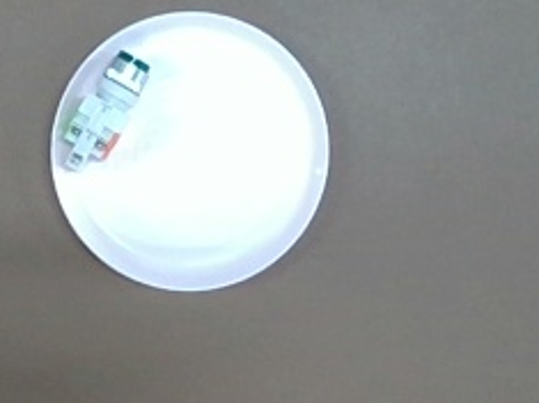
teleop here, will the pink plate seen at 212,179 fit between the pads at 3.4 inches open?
nope
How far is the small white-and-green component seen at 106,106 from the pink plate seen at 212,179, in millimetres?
My estimate is 90 millimetres.
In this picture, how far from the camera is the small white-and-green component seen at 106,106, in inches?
I'd estimate 22.8 inches.
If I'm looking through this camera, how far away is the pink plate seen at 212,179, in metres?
About 0.611 metres.
